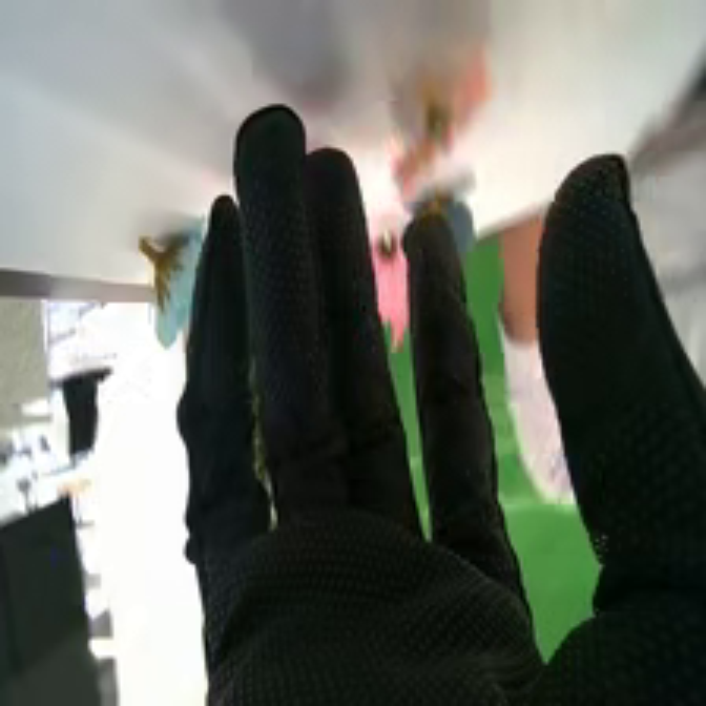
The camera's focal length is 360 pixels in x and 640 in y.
[request] Depth estimate for pixel <364, 127>, please. Report lengths in inches.
[reply] 5.7
[request] Where along the depth axis is pixel <600, 64>, counting from the camera, in inches?
[reply] 6.0
[request] Which object has the greater depth, pixel <499, 86> or pixel <67, 628>?
[reply] pixel <67, 628>
